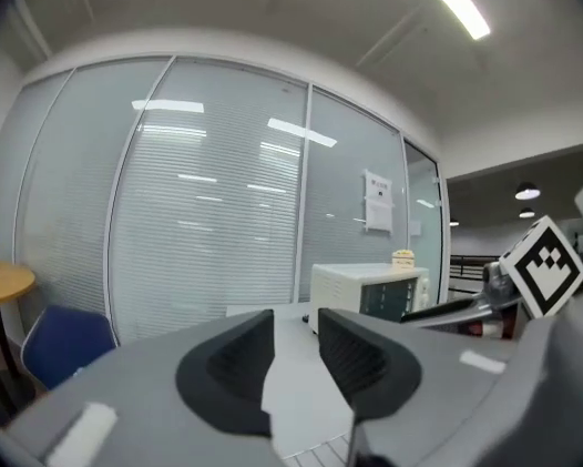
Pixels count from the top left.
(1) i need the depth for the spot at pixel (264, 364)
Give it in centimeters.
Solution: 9.7cm
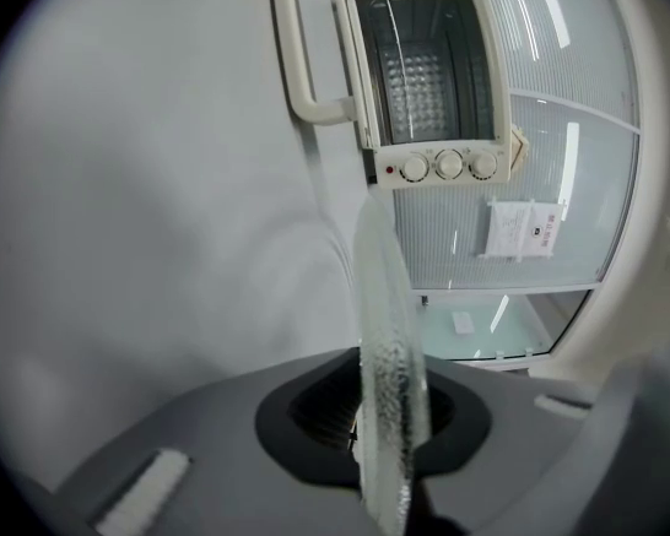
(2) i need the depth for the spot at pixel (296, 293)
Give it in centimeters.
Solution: 13.9cm
